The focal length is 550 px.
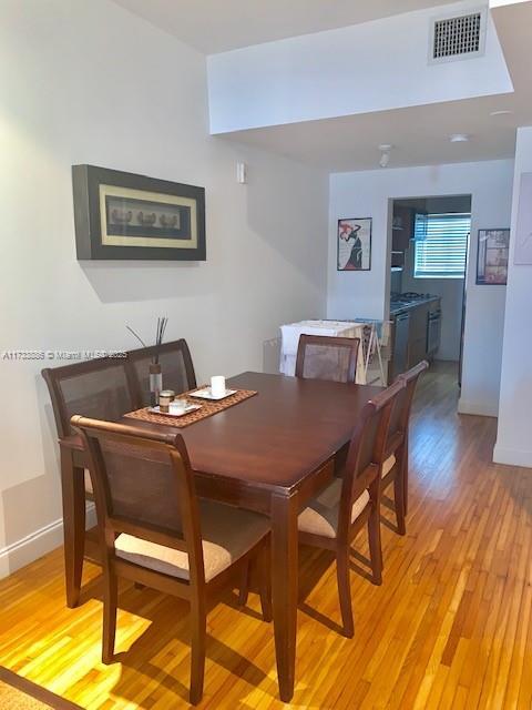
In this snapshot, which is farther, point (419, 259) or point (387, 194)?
point (419, 259)

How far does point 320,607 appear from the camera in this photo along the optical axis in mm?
2238

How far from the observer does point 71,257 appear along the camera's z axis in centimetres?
260

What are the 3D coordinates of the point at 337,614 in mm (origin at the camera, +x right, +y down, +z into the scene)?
(287, 1040, 2199)

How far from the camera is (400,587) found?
2377 mm

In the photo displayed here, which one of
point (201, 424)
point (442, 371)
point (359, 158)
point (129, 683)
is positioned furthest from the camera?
point (442, 371)

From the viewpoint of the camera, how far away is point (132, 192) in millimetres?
2773

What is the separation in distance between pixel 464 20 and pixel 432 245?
4756 mm

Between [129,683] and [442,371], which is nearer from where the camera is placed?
[129,683]

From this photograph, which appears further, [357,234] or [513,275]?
[357,234]

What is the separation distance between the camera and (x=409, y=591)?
7.70 feet

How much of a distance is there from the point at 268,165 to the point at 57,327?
232cm

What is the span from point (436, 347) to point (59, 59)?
5960mm

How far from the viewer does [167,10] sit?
278 cm

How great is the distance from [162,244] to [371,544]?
1879mm

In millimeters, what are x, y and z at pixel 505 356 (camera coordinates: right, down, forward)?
(1634, 11, 3729)

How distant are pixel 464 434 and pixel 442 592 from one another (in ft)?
7.40

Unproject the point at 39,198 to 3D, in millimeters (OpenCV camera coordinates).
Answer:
(-1007, -697, 2432)

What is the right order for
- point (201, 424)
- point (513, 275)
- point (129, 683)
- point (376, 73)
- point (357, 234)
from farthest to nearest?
point (357, 234), point (513, 275), point (376, 73), point (201, 424), point (129, 683)

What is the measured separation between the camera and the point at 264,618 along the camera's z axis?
2.15 meters

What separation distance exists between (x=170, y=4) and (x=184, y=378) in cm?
192

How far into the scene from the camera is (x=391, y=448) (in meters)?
2.57

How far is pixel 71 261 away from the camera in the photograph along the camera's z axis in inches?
103
